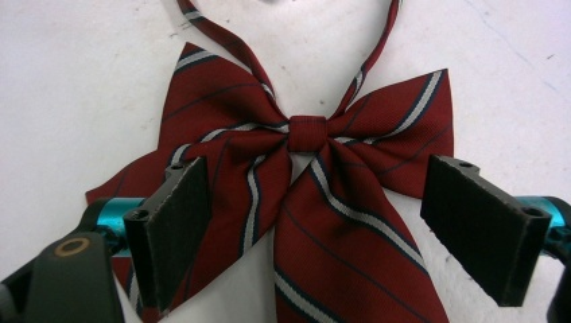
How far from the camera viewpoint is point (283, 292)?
4.20 inches

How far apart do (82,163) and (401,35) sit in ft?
0.55

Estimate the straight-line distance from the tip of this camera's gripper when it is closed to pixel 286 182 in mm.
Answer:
13

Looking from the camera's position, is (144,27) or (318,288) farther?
(144,27)

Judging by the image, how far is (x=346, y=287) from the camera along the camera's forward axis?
0.10 meters

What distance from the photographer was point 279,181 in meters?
0.12

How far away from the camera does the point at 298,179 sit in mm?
120

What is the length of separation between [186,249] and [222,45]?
0.11 metres

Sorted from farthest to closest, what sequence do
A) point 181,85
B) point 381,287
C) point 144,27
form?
1. point 144,27
2. point 181,85
3. point 381,287

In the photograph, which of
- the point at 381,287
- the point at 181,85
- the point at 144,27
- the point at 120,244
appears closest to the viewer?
the point at 120,244

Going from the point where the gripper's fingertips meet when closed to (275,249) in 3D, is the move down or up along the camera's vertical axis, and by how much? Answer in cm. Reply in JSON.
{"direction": "down", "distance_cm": 2.8}

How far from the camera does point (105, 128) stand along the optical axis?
0.448 ft

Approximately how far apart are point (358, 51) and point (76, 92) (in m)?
0.14

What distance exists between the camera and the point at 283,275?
0.355 ft

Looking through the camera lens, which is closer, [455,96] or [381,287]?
[381,287]

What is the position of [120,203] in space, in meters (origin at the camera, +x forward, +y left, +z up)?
(0.069, 0.039, -0.010)

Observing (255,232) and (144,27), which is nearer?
(255,232)

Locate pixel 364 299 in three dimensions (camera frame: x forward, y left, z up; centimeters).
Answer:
(10.3, -2.8, -4.9)

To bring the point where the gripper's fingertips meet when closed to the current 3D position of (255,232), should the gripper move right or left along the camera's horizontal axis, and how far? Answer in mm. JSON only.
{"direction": "left", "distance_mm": 21}

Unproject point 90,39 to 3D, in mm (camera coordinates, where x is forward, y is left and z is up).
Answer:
(152, 102, 64)

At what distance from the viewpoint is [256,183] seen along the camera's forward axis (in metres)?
0.12

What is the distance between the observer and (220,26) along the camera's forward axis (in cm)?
14.9

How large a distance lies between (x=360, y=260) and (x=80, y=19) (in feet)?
0.61

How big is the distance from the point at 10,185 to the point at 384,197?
161 mm

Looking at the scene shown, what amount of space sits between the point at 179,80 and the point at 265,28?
0.179ft

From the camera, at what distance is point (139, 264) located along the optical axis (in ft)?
0.20

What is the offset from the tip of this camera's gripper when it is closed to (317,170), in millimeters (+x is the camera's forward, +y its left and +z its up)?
(7, -4, 3)
